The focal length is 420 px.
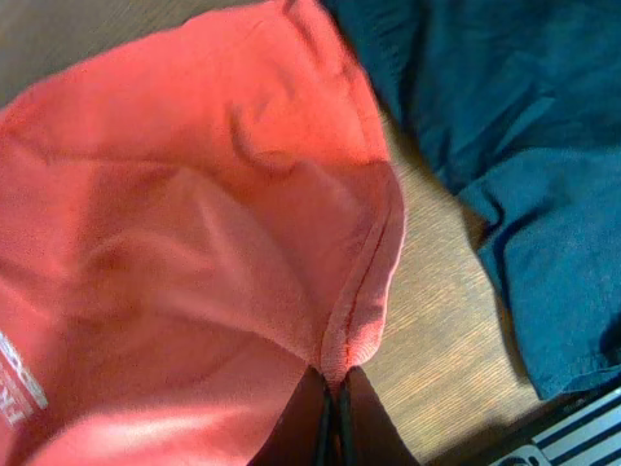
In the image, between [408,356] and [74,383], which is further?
[74,383]

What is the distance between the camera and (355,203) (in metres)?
0.32

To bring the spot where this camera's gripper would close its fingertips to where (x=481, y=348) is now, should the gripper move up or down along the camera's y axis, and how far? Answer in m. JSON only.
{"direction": "down", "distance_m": 0.069}

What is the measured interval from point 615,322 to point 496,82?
223 mm

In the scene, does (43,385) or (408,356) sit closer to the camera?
(408,356)

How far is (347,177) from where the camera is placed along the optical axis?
33.4cm

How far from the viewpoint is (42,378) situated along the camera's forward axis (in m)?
0.45

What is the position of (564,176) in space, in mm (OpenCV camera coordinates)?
(190, -42, 302)

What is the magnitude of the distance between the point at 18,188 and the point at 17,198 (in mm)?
11

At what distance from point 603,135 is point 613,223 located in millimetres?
75

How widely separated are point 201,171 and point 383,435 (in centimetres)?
34.6

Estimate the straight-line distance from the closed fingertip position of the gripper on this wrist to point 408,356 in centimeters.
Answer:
31.1

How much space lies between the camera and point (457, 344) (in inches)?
14.62

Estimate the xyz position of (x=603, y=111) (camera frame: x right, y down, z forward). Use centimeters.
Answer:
(21.9, -9.0, 29.8)

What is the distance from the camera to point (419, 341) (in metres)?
0.38

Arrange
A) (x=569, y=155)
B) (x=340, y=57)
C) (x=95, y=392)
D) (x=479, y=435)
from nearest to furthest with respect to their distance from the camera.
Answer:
(x=569, y=155)
(x=340, y=57)
(x=479, y=435)
(x=95, y=392)

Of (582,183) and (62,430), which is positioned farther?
(62,430)

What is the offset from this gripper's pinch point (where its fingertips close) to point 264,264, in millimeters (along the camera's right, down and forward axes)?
(-41, -9, 249)

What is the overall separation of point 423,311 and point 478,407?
10.3 centimetres

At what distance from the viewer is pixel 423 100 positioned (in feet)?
1.04

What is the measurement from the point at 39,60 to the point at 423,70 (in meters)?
0.36

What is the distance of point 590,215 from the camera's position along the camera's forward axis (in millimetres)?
320

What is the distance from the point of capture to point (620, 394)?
33.2 cm

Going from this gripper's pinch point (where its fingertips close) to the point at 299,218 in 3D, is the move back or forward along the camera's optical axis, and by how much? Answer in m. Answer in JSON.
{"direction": "forward", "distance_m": 0.243}

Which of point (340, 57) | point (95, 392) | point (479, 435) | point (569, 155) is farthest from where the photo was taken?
point (95, 392)

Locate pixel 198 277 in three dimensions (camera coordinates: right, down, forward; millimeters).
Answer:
(-96, 39, 370)

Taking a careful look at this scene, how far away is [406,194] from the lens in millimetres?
362
